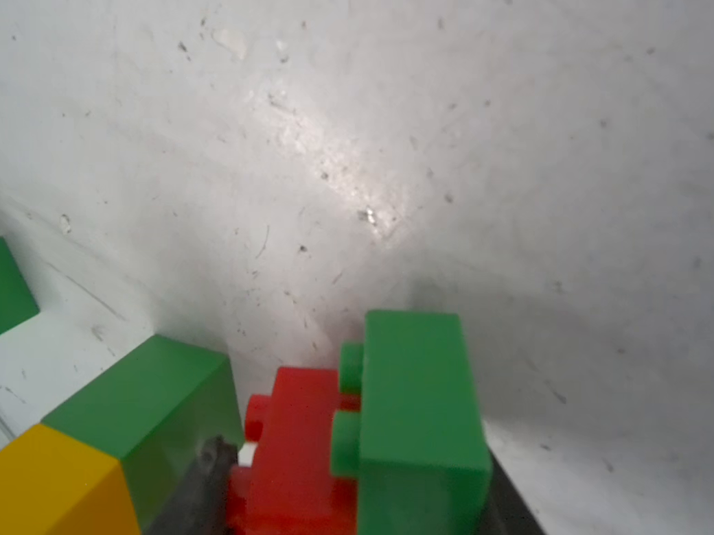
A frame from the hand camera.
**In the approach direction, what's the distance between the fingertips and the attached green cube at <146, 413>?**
0.020 meters

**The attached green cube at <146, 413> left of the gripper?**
yes

